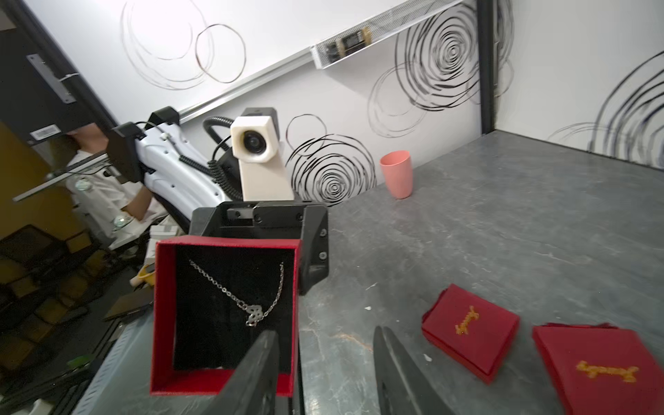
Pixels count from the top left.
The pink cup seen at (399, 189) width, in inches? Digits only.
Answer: 2.7
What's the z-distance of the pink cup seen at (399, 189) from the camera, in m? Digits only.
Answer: 0.608
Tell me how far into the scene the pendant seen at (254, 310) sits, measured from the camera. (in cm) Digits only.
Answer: 14.5
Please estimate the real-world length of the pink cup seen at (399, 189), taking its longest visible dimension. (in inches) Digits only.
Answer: 4.7
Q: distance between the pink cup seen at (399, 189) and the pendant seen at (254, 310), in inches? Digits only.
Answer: 20.9
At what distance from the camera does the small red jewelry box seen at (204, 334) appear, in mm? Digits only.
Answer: 145
